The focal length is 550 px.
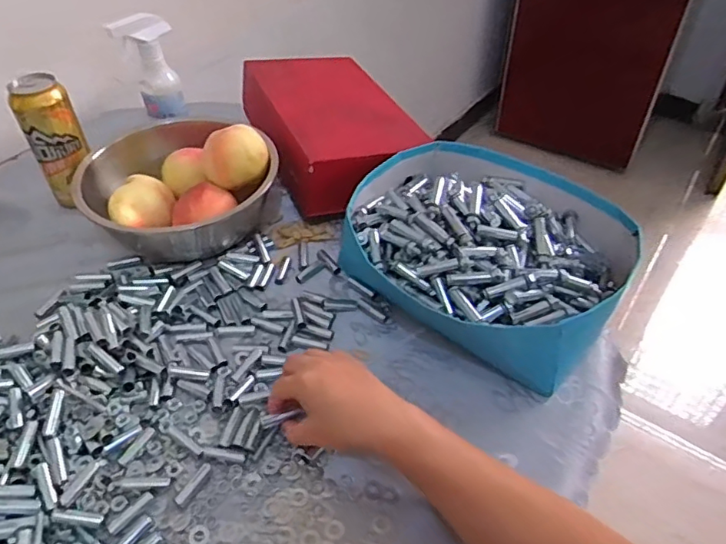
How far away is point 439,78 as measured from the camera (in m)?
1.990

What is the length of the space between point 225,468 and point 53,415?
0.534 feet

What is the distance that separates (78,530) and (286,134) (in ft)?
1.581

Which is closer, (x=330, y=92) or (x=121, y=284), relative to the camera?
(x=121, y=284)

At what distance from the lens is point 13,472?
47.0 centimetres

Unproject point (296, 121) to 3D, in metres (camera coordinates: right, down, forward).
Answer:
(-0.085, -0.193, 0.705)

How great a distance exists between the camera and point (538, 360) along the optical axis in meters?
0.509

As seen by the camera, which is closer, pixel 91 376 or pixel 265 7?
pixel 91 376

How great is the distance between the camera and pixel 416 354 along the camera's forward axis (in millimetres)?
581

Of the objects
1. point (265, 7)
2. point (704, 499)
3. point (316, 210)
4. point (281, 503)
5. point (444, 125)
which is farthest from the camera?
point (444, 125)

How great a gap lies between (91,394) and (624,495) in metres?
1.157

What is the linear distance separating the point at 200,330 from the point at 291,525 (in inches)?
9.16

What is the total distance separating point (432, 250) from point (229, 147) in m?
0.277

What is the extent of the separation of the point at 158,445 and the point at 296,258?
0.873ft

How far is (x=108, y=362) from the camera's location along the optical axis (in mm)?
538

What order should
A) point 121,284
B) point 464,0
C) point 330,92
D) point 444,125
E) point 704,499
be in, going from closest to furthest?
point 121,284 → point 330,92 → point 704,499 → point 464,0 → point 444,125

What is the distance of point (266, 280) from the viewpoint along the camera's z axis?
2.127 feet

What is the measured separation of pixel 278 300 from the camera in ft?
2.066

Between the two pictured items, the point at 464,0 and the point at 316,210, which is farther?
the point at 464,0

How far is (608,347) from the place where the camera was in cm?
58.8

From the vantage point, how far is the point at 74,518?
45.0 centimetres

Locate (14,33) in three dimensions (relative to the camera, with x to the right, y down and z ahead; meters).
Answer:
(-0.533, -0.365, 0.836)

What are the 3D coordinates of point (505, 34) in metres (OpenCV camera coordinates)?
(0.538, -0.893, 2.061)
